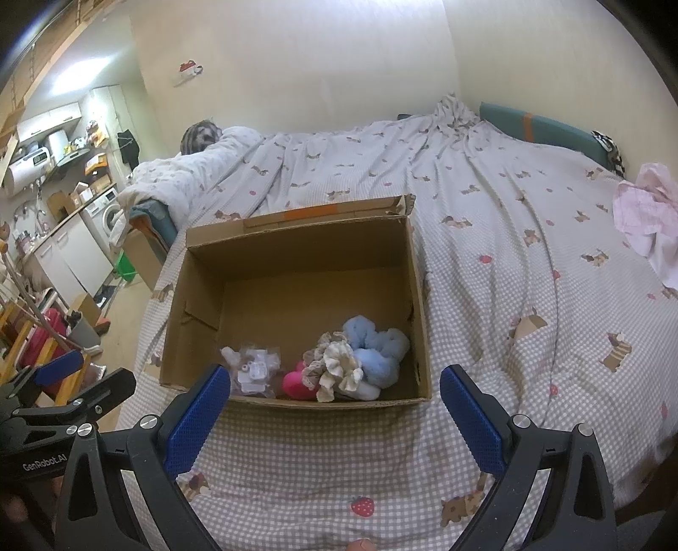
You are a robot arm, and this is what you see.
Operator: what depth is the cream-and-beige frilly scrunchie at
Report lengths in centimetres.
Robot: Approximately 23.0 centimeters.
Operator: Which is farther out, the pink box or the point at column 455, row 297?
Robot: No pink box in view, so I can't say.
